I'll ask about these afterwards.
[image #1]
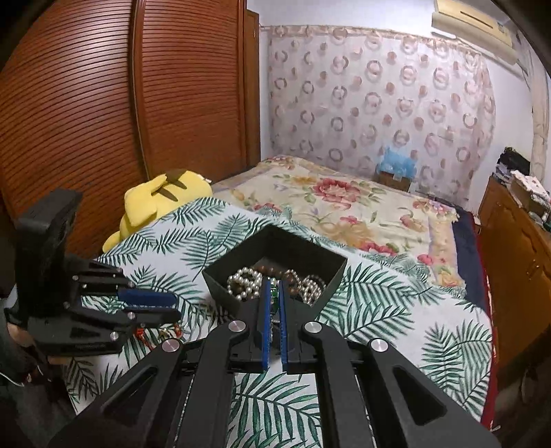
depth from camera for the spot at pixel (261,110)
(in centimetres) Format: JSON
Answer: {"answer_cm": 202}
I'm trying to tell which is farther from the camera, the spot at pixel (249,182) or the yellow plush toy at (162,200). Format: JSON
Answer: {"answer": "spot at pixel (249,182)"}
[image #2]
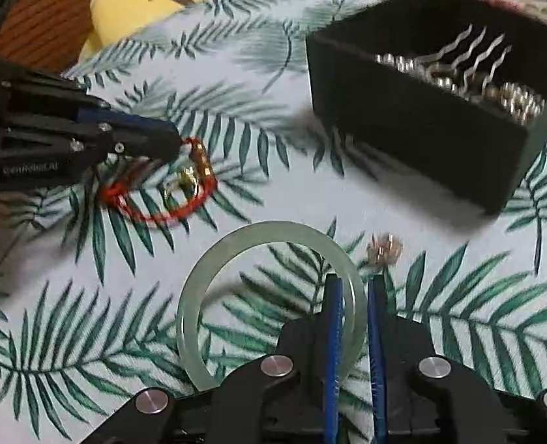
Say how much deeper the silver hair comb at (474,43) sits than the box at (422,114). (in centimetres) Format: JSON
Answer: {"answer_cm": 5}
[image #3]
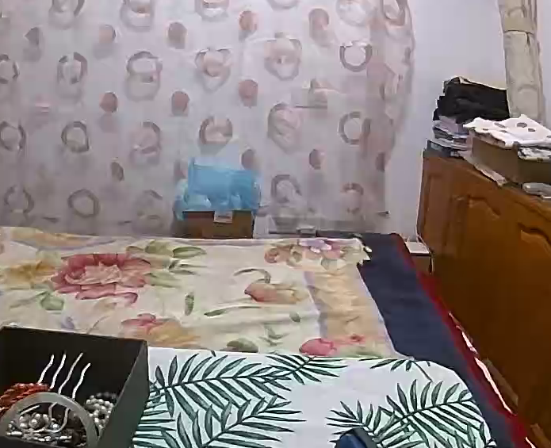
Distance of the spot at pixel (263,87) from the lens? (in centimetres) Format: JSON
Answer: {"answer_cm": 216}
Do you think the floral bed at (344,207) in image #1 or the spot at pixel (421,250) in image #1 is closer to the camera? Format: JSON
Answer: {"answer": "spot at pixel (421,250) in image #1"}
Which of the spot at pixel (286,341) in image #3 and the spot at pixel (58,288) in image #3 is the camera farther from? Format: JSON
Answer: {"answer": "spot at pixel (58,288) in image #3"}
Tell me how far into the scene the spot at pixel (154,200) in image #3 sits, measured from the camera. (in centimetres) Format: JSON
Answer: {"answer_cm": 221}
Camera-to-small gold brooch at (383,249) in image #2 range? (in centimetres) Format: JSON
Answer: {"answer_cm": 17}
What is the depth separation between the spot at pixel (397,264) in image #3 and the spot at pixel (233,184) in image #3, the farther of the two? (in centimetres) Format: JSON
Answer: {"answer_cm": 75}
